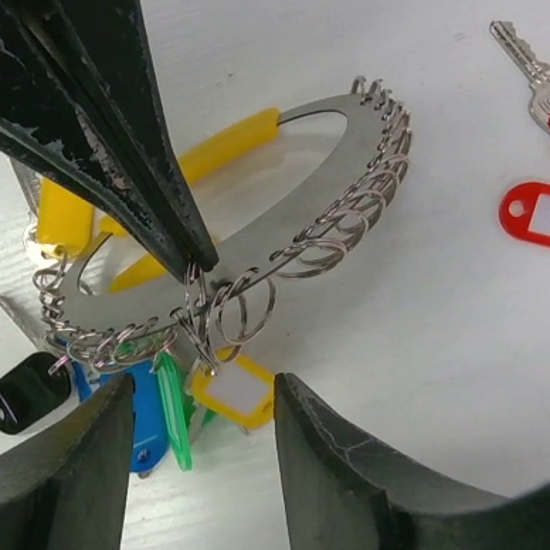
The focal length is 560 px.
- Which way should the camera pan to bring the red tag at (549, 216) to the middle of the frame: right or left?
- Right
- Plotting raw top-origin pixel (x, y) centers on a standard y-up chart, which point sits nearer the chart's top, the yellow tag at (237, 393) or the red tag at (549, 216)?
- The yellow tag
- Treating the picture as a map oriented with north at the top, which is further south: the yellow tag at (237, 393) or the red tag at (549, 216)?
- The yellow tag
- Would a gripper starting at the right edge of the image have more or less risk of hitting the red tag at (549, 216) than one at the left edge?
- More
